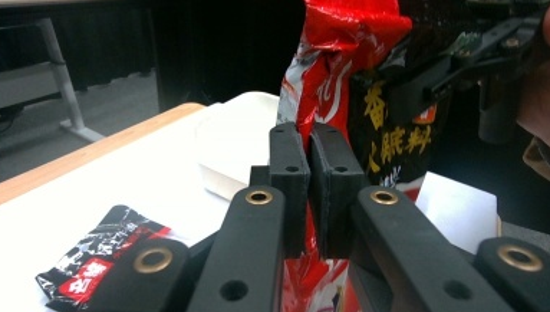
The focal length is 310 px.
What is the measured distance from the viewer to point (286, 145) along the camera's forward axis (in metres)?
0.098

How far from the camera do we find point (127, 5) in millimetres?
1187

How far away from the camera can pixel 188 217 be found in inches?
14.38

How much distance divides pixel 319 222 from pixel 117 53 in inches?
103.66

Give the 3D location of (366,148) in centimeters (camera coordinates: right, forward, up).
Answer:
(4.5, 15.2, 0.3)

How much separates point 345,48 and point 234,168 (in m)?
0.281

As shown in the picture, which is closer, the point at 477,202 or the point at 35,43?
the point at 477,202

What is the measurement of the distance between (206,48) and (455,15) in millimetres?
1430

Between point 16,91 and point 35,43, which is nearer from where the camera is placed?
point 16,91

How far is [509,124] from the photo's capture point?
0.740 ft

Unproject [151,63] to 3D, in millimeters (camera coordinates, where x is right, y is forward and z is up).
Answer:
(-1013, 2595, 755)

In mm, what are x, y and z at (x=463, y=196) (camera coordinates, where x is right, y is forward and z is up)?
(264, 427, -56)

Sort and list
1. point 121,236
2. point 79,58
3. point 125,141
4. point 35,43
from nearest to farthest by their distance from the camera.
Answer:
point 121,236
point 125,141
point 35,43
point 79,58

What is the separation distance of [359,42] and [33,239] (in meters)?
0.374

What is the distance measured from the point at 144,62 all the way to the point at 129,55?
138mm

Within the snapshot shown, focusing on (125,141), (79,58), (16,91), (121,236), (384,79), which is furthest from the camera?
(79,58)

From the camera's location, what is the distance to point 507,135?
231 mm

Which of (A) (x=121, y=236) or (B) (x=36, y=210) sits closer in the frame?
(A) (x=121, y=236)

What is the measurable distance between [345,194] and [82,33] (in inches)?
98.51

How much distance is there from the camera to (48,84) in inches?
62.01

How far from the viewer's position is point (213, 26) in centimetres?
136.6

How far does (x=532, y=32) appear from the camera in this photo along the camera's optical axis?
0.157 meters

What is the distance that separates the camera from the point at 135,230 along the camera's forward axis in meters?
0.329
